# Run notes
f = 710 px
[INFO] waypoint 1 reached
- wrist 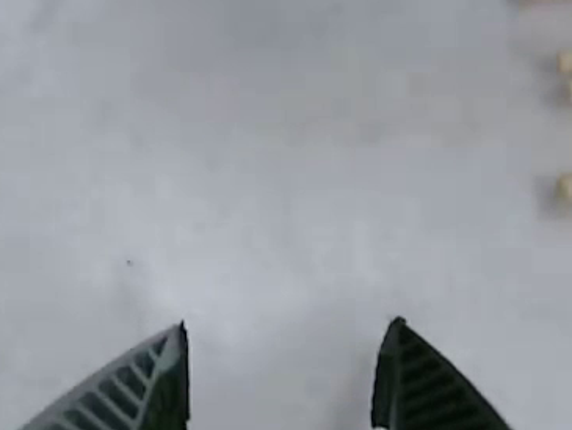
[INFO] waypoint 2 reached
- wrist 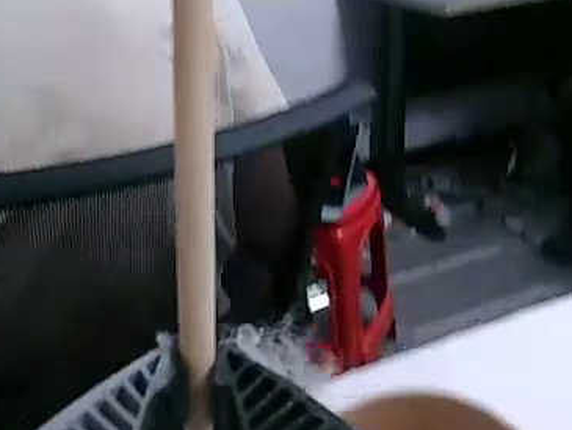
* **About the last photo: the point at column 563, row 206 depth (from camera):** 186.5 cm.
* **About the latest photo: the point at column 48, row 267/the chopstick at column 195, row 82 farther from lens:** The point at column 48, row 267.
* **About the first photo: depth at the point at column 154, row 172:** 14.2 cm.
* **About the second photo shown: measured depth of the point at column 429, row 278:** 168.9 cm.
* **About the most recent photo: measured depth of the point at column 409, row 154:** 210.0 cm.
